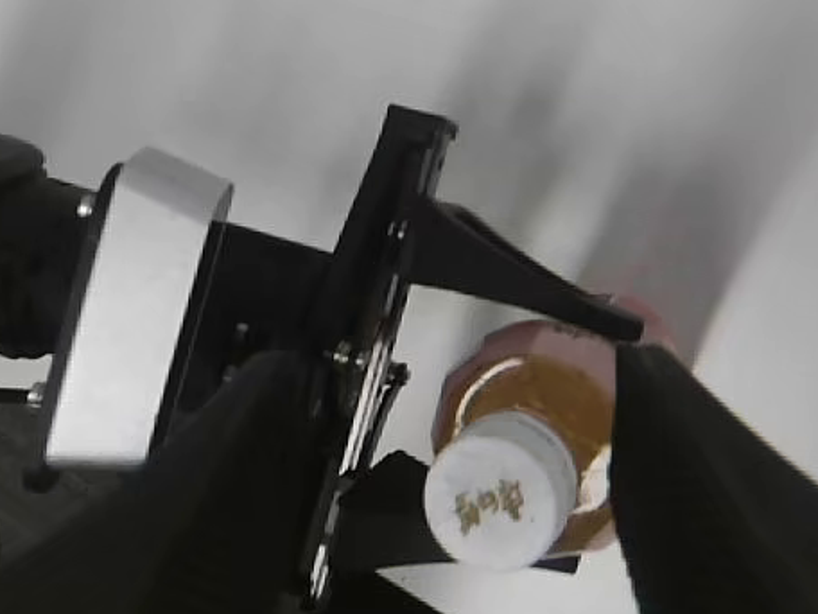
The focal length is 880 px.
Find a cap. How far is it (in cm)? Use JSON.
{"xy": [503, 483], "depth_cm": 18.4}
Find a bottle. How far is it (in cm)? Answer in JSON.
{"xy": [522, 424], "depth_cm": 19.4}
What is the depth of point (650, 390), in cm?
10.3
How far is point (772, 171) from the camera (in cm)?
37.0
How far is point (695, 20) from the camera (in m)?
0.38
